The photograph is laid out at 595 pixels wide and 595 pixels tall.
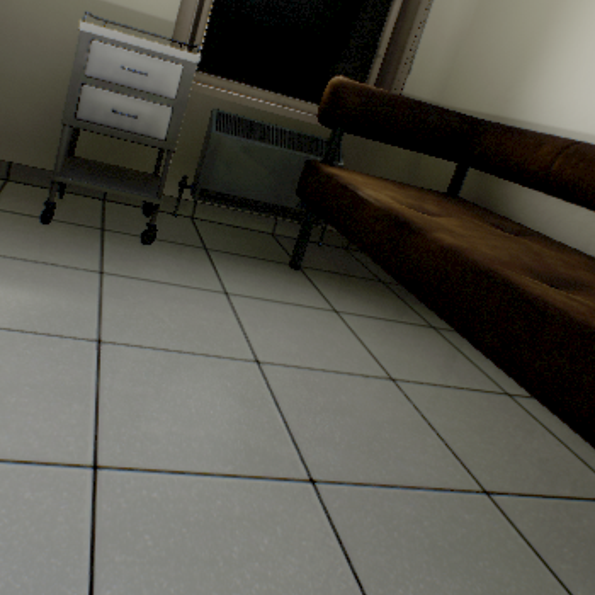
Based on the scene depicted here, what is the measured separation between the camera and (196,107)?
278cm

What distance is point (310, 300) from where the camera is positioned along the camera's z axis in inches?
96.3

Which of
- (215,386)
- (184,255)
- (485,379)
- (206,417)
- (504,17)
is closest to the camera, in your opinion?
(206,417)

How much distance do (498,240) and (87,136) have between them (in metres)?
2.03

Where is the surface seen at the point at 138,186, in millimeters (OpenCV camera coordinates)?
(-735, -515, 2397)

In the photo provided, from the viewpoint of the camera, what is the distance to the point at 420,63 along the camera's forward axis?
10.1 feet

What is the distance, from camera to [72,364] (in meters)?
1.44

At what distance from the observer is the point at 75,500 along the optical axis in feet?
3.52

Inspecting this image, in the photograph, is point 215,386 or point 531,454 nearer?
point 215,386

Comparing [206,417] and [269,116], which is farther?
[269,116]

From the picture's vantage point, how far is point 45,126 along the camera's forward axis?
2574 millimetres

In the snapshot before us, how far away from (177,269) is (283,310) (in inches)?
18.7

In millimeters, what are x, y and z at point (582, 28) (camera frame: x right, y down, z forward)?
(1253, -1200, 2393)

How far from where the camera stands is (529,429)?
2.00 meters

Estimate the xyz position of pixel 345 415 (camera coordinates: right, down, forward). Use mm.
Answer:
(130, 327, 1684)

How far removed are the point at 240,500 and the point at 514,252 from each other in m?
1.14

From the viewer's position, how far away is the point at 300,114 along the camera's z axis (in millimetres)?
2883

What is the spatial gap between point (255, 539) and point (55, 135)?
2.27m

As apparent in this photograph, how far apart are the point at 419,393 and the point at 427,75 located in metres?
2.02

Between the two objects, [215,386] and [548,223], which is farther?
[548,223]

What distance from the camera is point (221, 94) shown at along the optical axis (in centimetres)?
270

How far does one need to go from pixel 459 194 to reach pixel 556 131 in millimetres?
629

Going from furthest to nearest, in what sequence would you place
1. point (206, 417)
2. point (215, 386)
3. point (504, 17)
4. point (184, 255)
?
point (504, 17) → point (184, 255) → point (215, 386) → point (206, 417)
